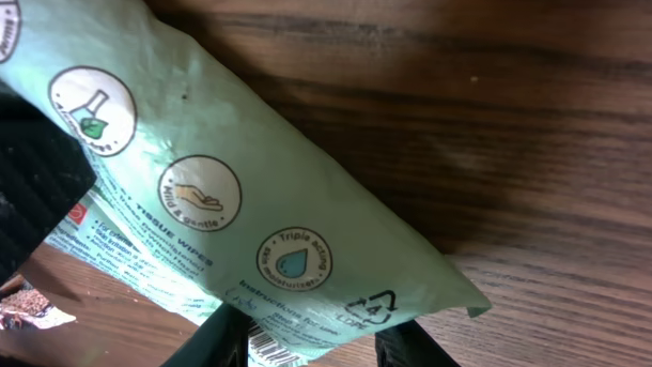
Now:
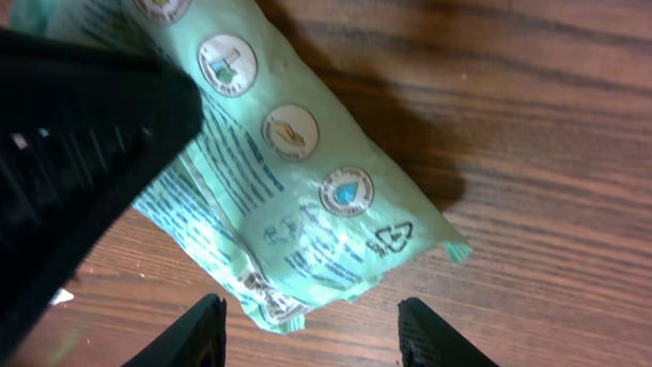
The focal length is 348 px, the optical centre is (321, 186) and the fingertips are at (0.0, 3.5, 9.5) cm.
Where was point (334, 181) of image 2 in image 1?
[273, 250]
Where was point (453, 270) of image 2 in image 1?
[477, 318]
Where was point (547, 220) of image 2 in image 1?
[611, 270]
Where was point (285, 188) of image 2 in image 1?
[214, 262]
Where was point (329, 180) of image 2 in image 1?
[266, 250]
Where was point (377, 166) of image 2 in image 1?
[338, 220]
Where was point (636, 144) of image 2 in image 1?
out of view
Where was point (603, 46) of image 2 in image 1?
out of view
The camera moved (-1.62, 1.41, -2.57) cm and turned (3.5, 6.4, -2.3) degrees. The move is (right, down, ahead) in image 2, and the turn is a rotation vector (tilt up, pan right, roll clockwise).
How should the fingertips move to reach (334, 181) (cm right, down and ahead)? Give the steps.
In image 1: (273, 250)
Lens distortion: small
With the camera's turn undone = (273, 250) rotated by (-3.5, -6.4, 2.3) degrees = (229, 271)
Parallax in x = 229 − 334 = -105 px
Pixels from centre = 229 − 321 = -92 px
Depth = (focal length × move right − pixels from centre × move ahead) / parallax = (348 × (-1.62) − (-92) × (-2.57)) / (-105) = (-563.76 − 236.44) / (-105) = -800.2 / (-105) = 7.6 cm
Right of the camera = (x − centre x) × depth / focal length = (334 − 321) × 7.6 / 348 = 0.3 cm
Down from the camera = (y − centre y) × depth / focal length = (181 − 186) × 7.6 / 348 = -0.1 cm
From the fingertips = (right, down, depth) − fingertips = (0.3, -0.1, 7.6) − (0.0, 3.5, 9.5) = (0.3, -3.6, -1.9) cm
Is that point where the fingertips would close? no
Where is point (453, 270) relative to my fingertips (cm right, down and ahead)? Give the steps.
In image 1: (477, 318)
Lens distortion: small
With the camera's turn undone = (477, 318) rotated by (-3.5, -6.4, 2.3) degrees = (430, 342)
Parallax in y = 342 − 270 = 72 px
Pixels from centre = 342 − 186 = 156 px
Depth = (focal length × move down − pixels from centre × move ahead) / parallax = (348 × 1.41 − 156 × (-2.57)) / 72 = (490.68 − (-400.92)) / 72 = 891.6 / 72 = 12.4 cm
Right of the camera = (x − centre x) × depth / focal length = (453 − 321) × 12.4 / 348 = 4.7 cm
Down from the camera = (y − centre y) × depth / focal length = (270 − 186) × 12.4 / 348 = 3.0 cm
From the fingertips = (right, down, depth) − fingertips = (4.7, 3.0, 12.4) − (0.0, 3.5, 9.5) = (4.7, -0.5, 2.9) cm
Is that point where the fingertips would close? no
